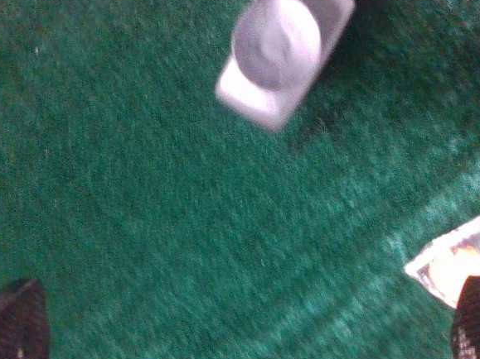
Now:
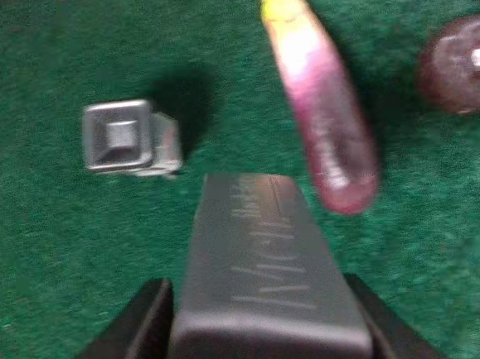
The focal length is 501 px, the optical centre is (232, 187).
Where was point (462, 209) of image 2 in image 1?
out of view
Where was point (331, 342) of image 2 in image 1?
moved
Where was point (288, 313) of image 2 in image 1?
moved
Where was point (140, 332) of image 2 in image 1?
on the gripper
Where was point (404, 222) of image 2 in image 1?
out of view
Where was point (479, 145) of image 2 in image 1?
out of view
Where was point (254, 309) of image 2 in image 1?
out of view
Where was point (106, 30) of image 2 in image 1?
out of view
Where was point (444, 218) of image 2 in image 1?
out of view
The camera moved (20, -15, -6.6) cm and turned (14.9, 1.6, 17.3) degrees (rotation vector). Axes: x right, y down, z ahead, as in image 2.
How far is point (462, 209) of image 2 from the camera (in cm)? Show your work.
Same point in image 1: out of view, so can't triangulate
Depth ≈ 34.4 cm
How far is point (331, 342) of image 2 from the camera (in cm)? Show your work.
Same point in image 1: it moved, so can't triangulate
Depth ≈ 7.6 cm
